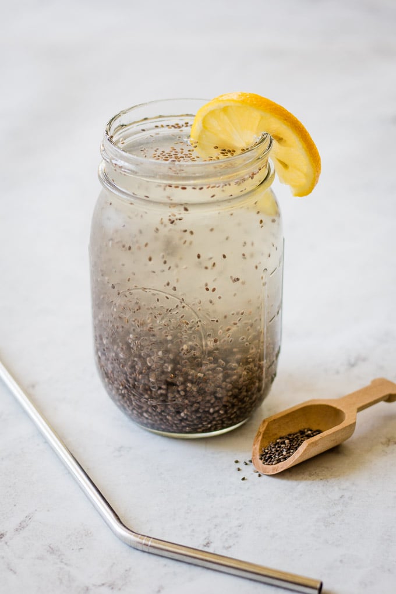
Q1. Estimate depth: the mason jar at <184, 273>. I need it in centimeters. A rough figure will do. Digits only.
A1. 48

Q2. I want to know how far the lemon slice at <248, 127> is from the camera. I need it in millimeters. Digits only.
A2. 481

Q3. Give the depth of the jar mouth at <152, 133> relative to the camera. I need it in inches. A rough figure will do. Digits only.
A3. 20

